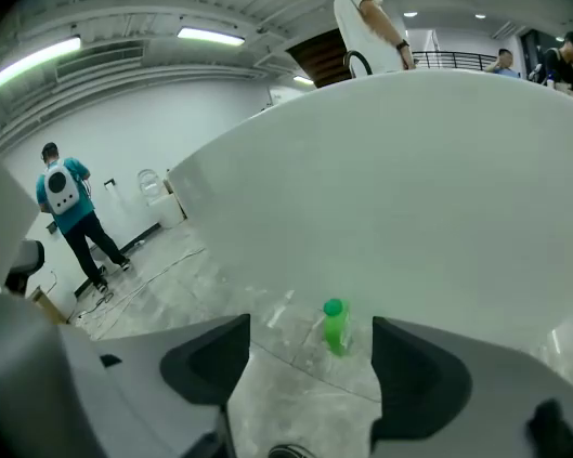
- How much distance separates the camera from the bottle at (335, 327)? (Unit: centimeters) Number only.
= 28.7
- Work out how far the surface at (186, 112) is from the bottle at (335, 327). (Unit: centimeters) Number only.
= 403.5
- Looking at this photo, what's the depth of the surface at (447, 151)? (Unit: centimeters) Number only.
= 12.7
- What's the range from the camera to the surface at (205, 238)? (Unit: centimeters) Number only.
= 74.8
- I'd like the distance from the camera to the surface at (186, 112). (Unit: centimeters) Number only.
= 266.0
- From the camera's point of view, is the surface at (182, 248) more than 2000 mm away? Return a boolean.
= False
